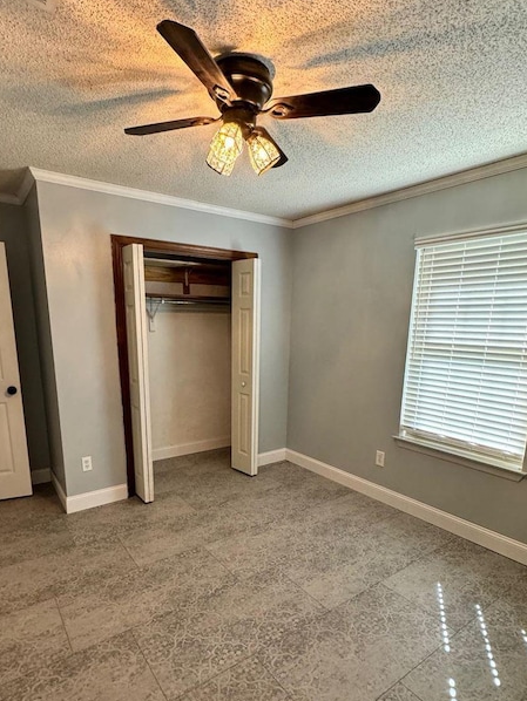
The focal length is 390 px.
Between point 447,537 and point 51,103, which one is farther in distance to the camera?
point 447,537

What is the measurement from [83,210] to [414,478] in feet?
10.5

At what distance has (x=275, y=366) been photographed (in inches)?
161

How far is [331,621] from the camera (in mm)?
1801

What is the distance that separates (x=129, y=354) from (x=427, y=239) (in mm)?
2389

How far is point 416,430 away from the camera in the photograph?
9.76ft

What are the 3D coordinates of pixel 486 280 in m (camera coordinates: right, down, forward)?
(1.44, -0.42, 2.65)

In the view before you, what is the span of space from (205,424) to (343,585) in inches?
108

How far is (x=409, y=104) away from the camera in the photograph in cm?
195

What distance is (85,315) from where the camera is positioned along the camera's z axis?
9.66 feet

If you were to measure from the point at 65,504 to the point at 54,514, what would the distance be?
10 cm

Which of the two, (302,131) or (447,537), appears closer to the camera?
(302,131)

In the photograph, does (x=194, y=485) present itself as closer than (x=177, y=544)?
No

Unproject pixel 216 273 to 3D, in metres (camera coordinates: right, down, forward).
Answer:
(-0.51, -0.78, 4.38)

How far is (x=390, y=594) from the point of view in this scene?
2023 millimetres

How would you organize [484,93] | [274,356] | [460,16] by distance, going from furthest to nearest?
1. [274,356]
2. [484,93]
3. [460,16]

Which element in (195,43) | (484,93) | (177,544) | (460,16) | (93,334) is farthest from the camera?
(93,334)

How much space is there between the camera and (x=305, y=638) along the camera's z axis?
1684mm

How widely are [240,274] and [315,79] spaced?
2018 millimetres

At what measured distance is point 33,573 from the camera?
2.10 metres

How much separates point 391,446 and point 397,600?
4.41 feet

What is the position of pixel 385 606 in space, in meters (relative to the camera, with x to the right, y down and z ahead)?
(0.67, 1.40, 1.93)

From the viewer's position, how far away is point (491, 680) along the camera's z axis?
150 centimetres
